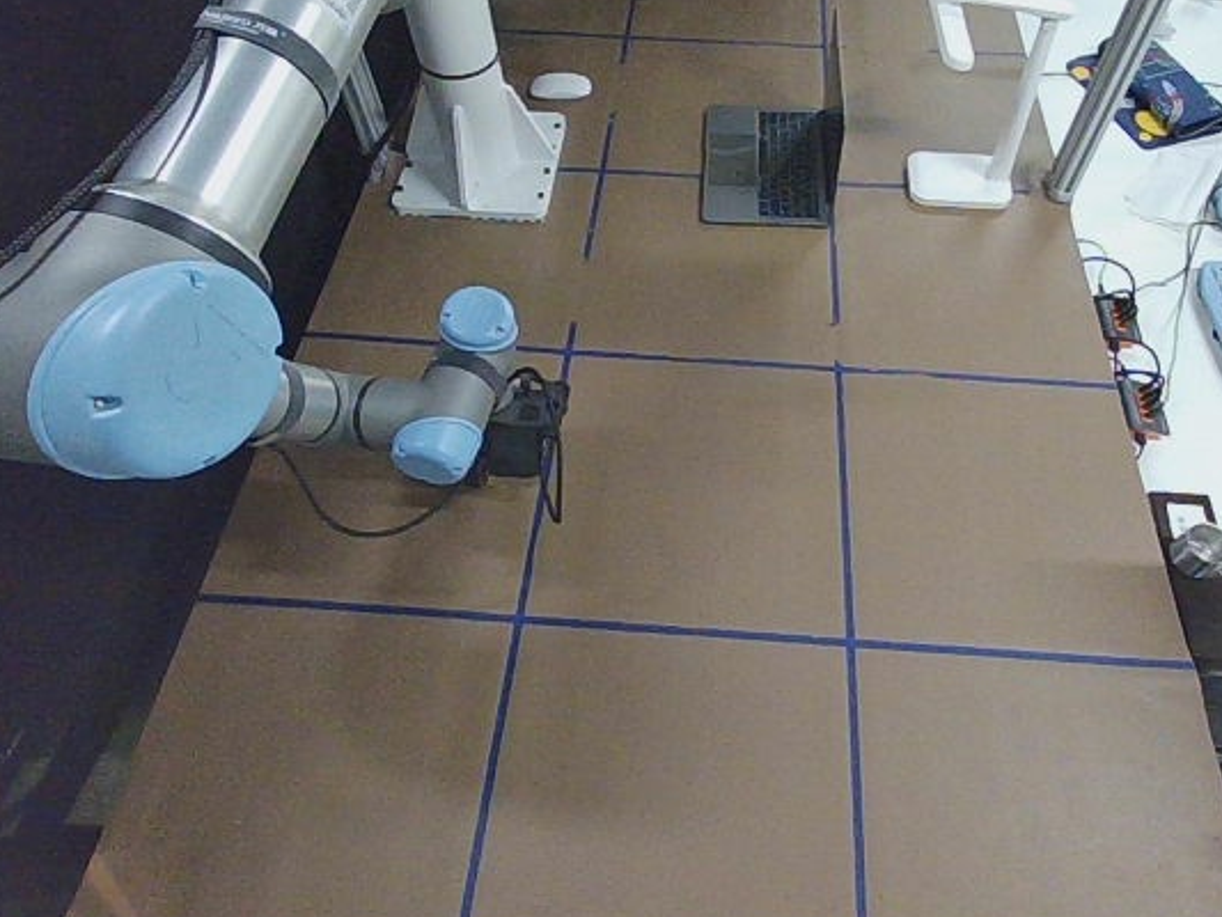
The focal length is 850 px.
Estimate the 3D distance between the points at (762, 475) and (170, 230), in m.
0.813
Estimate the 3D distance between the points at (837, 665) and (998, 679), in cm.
18.6
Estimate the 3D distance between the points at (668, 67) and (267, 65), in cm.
123.8
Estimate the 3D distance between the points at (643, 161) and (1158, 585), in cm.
102.6
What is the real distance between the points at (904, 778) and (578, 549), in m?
0.460
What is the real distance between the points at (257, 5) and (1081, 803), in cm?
104.7
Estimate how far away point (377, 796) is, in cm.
91.1
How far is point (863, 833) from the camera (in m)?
0.891
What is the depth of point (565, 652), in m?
1.002
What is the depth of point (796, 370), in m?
1.236
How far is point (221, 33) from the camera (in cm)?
51.6
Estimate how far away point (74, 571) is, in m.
0.950
